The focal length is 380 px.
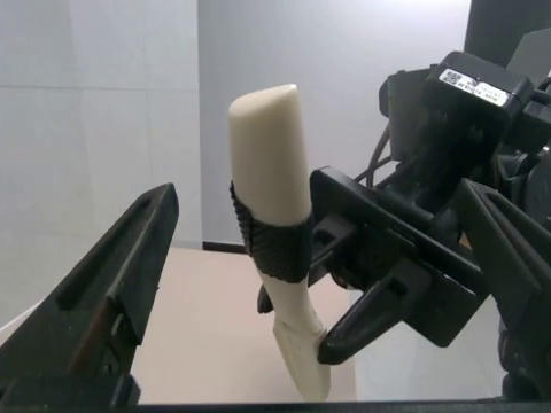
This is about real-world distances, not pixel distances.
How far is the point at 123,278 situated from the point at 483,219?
10.0cm

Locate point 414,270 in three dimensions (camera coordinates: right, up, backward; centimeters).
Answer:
(7.0, -3.2, -18.3)

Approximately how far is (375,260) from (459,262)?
4.3 centimetres

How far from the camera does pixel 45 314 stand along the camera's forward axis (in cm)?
7.6

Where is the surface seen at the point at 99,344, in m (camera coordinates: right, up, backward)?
(-0.036, -0.028, -0.076)

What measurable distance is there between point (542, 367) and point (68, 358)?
0.332 feet

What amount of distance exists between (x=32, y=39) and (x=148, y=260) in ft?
2.186

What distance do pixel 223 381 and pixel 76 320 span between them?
1.581ft

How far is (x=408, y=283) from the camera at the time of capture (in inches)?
6.97

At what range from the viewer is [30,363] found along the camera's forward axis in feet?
0.220

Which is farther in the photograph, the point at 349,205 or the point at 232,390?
the point at 232,390

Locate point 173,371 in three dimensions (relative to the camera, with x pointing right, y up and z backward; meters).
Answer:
(-0.141, -0.229, -0.515)

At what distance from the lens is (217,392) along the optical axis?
0.483 metres

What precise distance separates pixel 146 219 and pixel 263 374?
48.1 cm

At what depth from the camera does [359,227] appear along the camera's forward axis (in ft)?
0.670

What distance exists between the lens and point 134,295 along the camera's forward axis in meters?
0.090

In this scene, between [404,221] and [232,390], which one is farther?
[232,390]

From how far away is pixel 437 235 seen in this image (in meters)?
0.190

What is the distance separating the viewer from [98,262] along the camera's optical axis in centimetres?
8.9

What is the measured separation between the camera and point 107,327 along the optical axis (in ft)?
0.259
